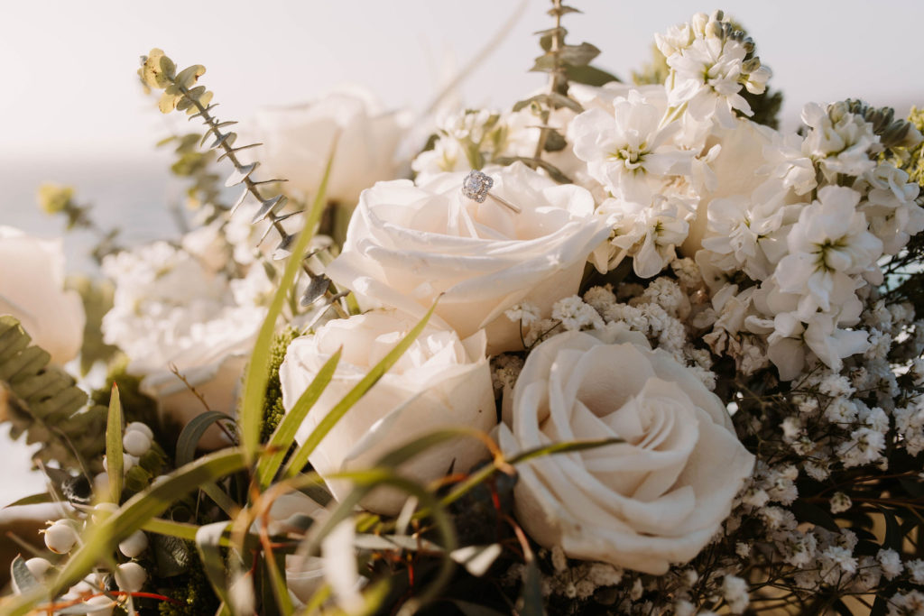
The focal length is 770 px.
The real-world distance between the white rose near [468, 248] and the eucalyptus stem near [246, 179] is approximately 9.6 centimeters.
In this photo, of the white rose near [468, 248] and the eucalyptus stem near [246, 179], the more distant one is the eucalyptus stem.
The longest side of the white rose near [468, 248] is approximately 8.3 centimeters.
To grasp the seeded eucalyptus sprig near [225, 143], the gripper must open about 1.5 centimeters.
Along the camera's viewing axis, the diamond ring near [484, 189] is 24.5 centimeters out.
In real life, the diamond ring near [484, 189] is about 2.0 centimeters long.
